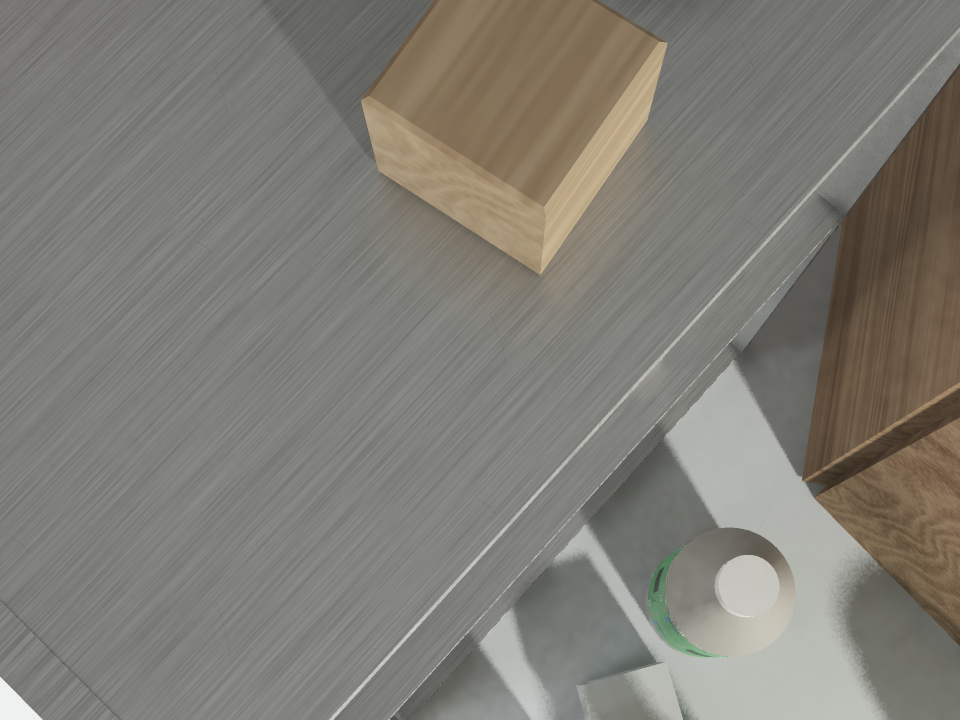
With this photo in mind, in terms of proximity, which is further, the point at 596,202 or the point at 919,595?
the point at 919,595

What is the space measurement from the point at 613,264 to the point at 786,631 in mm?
592

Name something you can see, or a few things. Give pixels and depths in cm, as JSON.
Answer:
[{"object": "bottle", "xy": [721, 595], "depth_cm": 70.7}]

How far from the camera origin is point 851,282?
85.8 centimetres

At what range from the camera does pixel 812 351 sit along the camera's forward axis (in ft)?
2.999

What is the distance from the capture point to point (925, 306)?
66.6cm

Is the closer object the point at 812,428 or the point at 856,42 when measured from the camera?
the point at 856,42

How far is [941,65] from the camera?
0.481m

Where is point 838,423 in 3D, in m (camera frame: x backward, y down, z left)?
(-0.814, 0.036, -0.203)

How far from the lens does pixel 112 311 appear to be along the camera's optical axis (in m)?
0.338

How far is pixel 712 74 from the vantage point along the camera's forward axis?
13.70 inches

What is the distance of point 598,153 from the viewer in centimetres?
30.6

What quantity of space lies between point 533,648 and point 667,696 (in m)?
0.095

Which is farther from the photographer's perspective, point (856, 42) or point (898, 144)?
point (898, 144)

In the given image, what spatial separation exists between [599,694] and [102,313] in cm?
54.8

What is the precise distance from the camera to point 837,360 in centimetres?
85.4

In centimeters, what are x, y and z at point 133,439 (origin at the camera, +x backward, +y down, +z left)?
(-33.2, 1.8, 8.0)

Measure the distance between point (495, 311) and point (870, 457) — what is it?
0.489 meters
